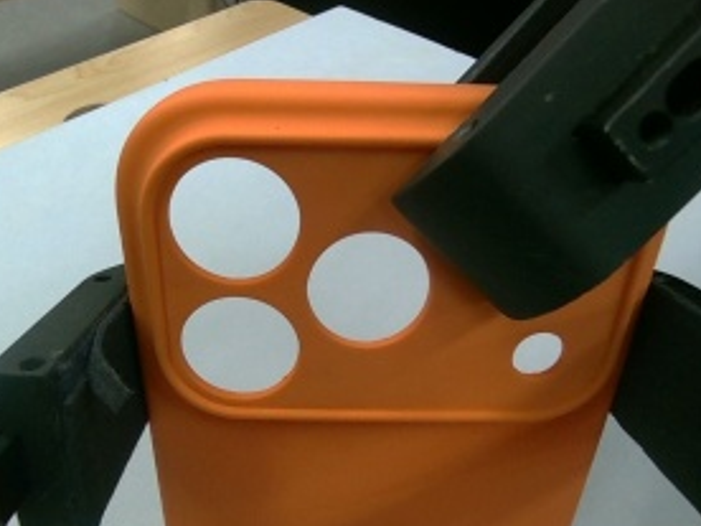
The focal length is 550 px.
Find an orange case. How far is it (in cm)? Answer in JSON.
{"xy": [387, 473], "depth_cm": 9.2}
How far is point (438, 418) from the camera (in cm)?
8.7
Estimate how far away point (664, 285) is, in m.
0.080
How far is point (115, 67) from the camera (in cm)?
45.0
